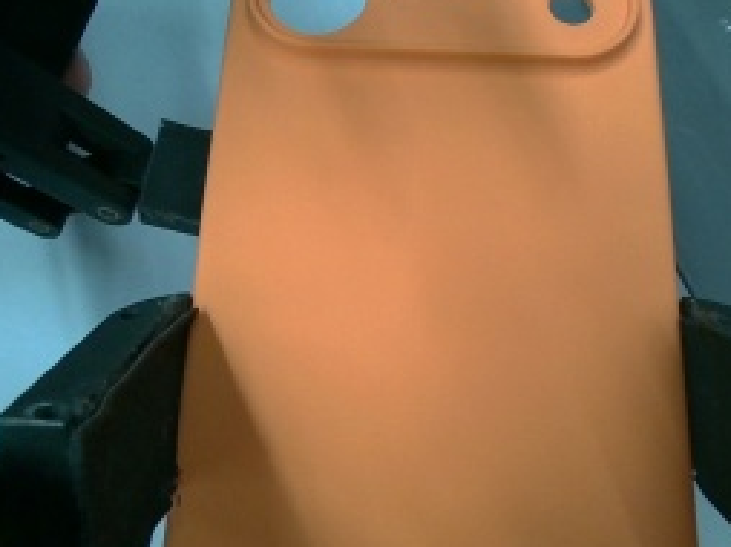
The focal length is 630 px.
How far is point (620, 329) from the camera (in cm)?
8.2
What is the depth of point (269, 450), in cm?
8.0
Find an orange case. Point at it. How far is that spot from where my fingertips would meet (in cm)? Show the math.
Where the fingertips would meet: pixel (417, 318), depth ≈ 11.2 cm
Orange case: pixel (433, 453), depth ≈ 7.8 cm
Forward = object depth − fingertip depth = 7.8 − 11.2 = -3.4 cm
Right of the fingertips ≈ -0.1 cm
Down from the fingertips ≈ 1.5 cm
Total distance = √(forward² + right² + down²) = √((-3.4)² + (-0.1)² + 1.5²) = 3.7 cm
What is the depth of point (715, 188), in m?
0.181
